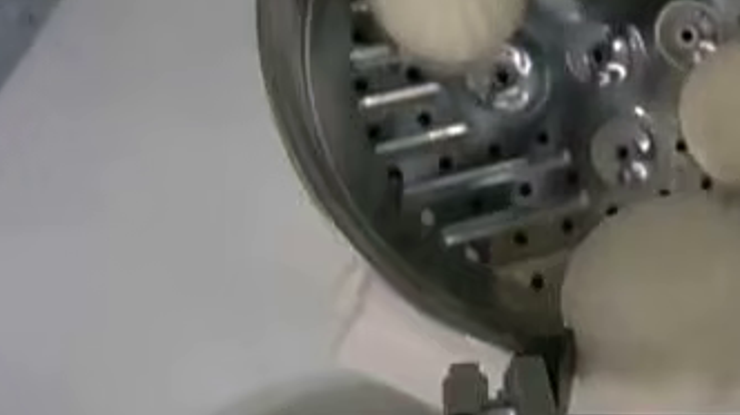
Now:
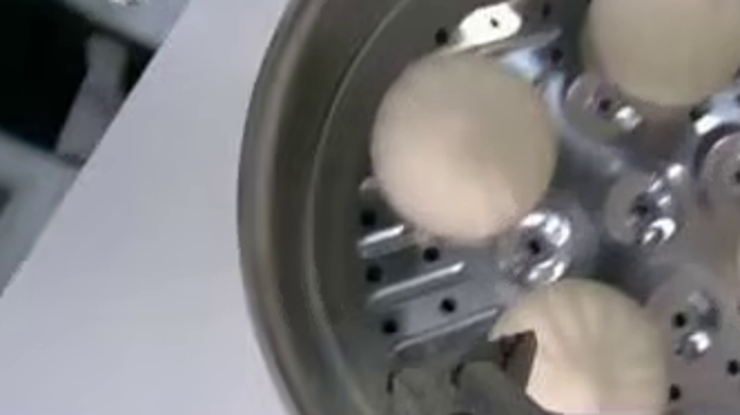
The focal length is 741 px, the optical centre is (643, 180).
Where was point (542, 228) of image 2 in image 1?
[511, 59]
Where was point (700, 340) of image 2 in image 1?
[640, 170]
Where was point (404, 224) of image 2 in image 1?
[390, 43]
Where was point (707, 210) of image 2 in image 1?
[656, 61]
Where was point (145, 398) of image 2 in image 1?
[141, 193]
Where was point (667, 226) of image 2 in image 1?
[620, 70]
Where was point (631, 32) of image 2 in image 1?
out of view
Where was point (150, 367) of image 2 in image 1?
[145, 166]
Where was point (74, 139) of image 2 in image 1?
out of view
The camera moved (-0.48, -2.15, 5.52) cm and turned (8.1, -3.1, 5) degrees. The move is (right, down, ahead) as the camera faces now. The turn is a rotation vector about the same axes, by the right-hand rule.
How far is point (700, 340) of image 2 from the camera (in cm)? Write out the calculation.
Same point in image 1: (640, 170)
Lens distortion: small
With the camera's turn undone = (640, 170) rotated by (-8.1, 3.1, -5) degrees = (684, 274)
Disparity in y = 274 - 340 = -66 px
Pixels from centre = 274 - 180 = 94 px
Depth = (focal length × move down - pixels from centre × move ahead) / disparity = (741 × (-2.15) - 94 × 5.52) / (-66) = (-1593.15 - 518.88) / (-66) = -2112.03 / (-66) = 32.0 cm
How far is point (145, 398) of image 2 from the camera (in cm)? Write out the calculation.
Same point in image 1: (141, 193)
Lens distortion: small
With the camera's turn undone = (141, 193) rotated by (-8.1, 3.1, -5) degrees = (197, 338)
Disparity in y = 338 - 398 = -60 px
Pixels from centre = 338 - 180 = 158 px
Depth = (focal length × move down - pixels from centre × move ahead) / disparity = (741 × (-2.15) - 158 × 5.52) / (-60) = (-1593.15 - 872.16) / (-60) = -2465.31 / (-60) = 41.1 cm
